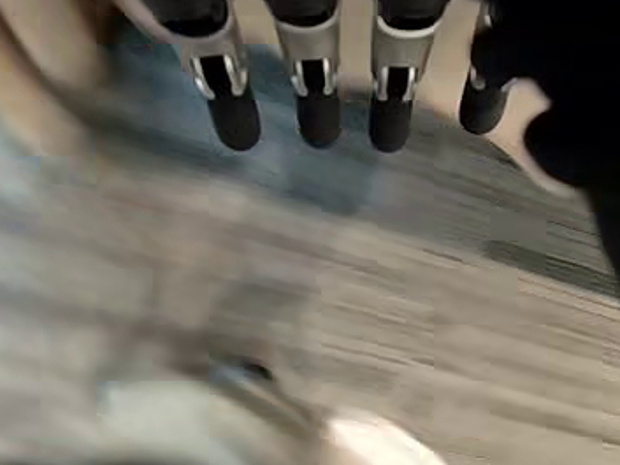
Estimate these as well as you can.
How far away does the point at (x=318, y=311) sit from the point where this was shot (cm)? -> About 61.0 cm.
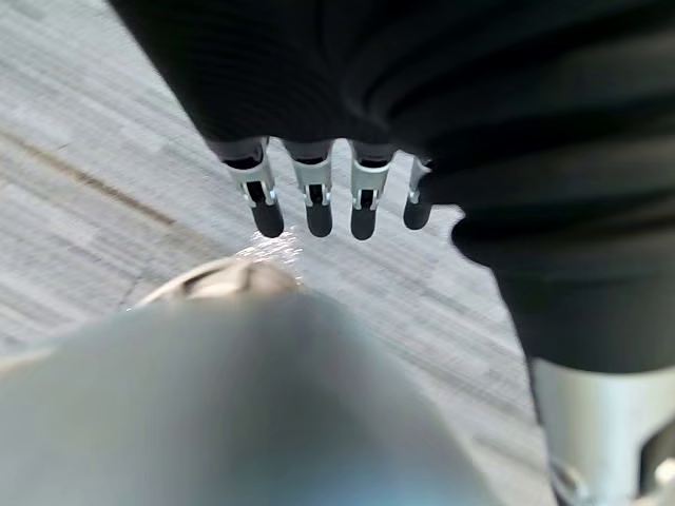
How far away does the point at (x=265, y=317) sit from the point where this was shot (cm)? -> About 18.4 cm.
